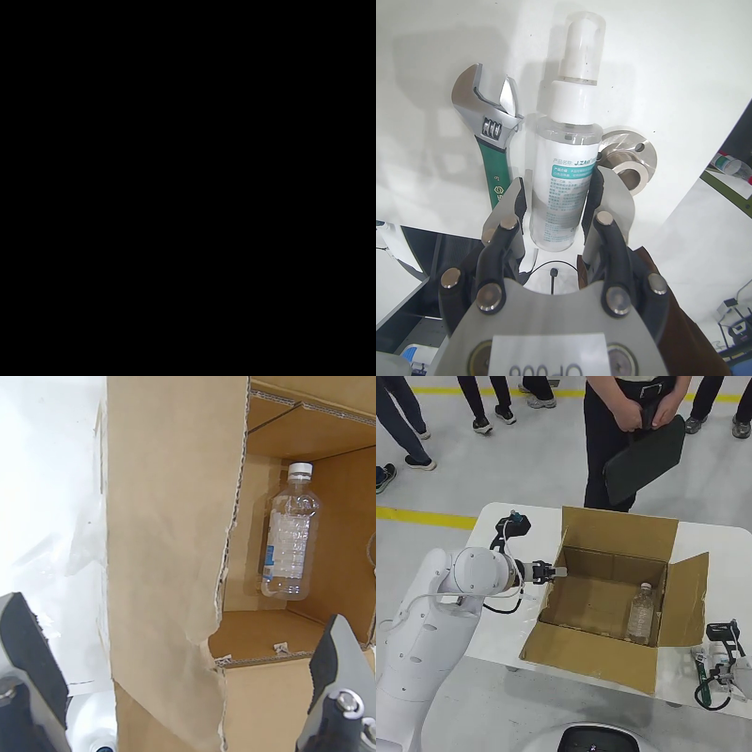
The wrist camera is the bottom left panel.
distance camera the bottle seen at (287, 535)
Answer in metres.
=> It's 0.392 metres away.
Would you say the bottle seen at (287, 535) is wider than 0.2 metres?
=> no
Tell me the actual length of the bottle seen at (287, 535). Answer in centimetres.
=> It's 18.6 centimetres long.
